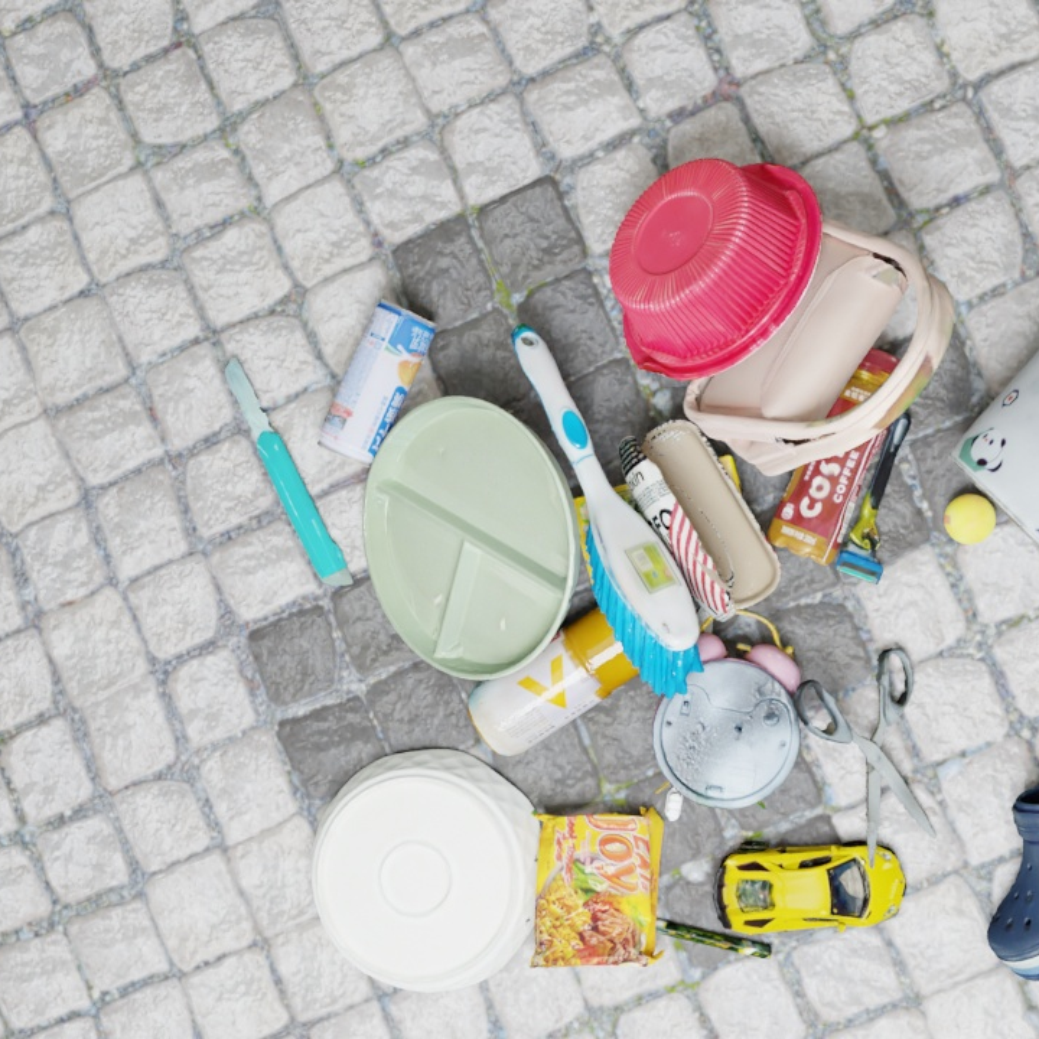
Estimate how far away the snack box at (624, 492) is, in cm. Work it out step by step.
Edges: (577, 522), (734, 461)
True size parallel to the image plane ≈ 14.0 cm
Apparent size = √((734 - 577)² + (522 - 461)²) = 168 px
Focal length ≈ 1320 px
Depth = focal length × true size / apparent size = 1320 × 14.0 / 168 = 110.0 cm
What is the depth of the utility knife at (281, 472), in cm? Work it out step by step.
Edges: (226, 361), (341, 586)
True size parallel to the image plane ≈ 21.8 cm
Apparent size = √((341 - 226)² + (586 - 361)²) = 253 px
Depth = focal length × true size / apparent size = 1320 × 21.8 / 253 = 113.7 cm
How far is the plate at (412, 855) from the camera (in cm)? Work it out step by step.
Edges: (425, 748), (425, 992)
True size parallel to the image plane ≈ 20.4 cm
Apparent size = 992 - 748 = 244 px
Depth = focal length × true size / apparent size = 1320 × 20.4 / 244 = 110.4 cm
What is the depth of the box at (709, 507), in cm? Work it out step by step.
Edges: (649, 432), (757, 602)
True size parallel to the image plane ≈ 15.8 cm
Apparent size = √((757 - 649)² + (602 - 432)²) = 201 px
Depth = focal length × true size / apparent size = 1320 × 15.8 / 201 = 103.8 cm
